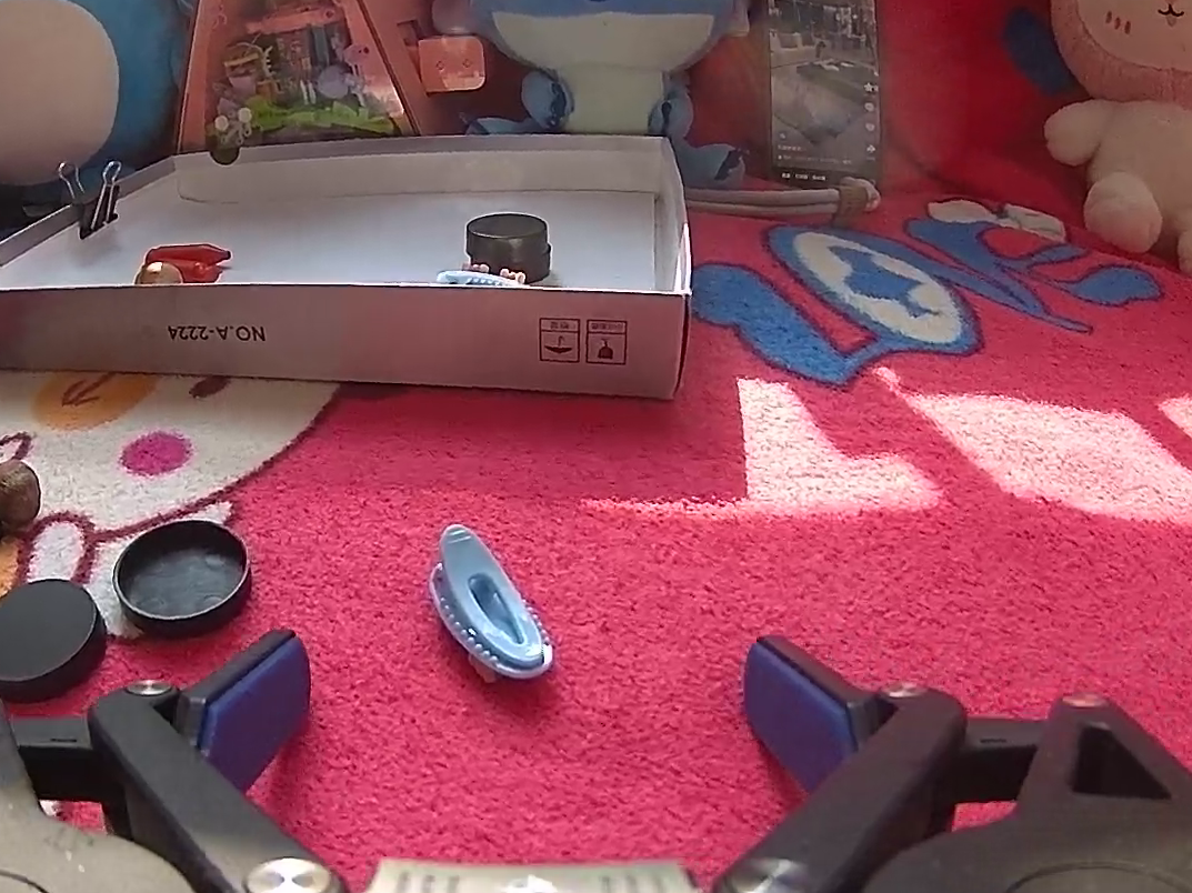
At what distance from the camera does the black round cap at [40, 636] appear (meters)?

That's 0.16m.

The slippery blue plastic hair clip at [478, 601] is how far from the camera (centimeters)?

17cm from the camera.

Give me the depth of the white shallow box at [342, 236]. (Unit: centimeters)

The camera is 39cm from the white shallow box at [342, 236].

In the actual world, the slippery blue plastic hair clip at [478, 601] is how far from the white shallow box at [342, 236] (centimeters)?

Approximately 27cm.

